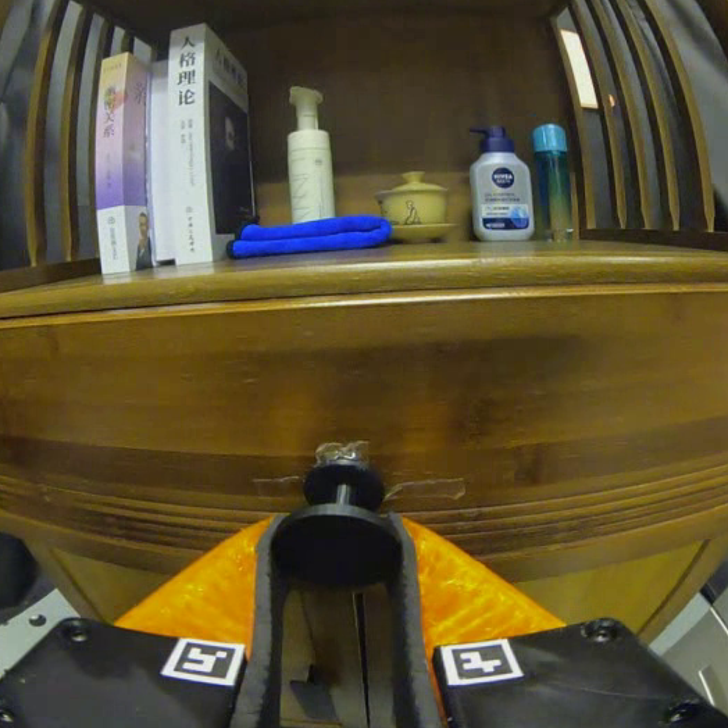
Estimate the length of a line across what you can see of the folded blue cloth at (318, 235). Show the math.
Real size ~ 13.9 cm
Edge pixels: (230, 243), (391, 229)
Size in pixels = sqrt((391 - 230)**2 + (243 - 229)**2) = 162 px
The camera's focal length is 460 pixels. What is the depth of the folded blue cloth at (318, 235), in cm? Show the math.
Depth = focal length * real size / size in pixels = 460 * 13.9 / 162 = 39.5 cm
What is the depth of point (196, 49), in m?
0.314
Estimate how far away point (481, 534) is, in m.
0.170
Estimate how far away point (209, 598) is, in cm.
9.1
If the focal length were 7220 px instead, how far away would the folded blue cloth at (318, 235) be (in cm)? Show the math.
Depth = focal length * real size / size in pixels = 7220 * 13.9 / 162 = 619.5 cm
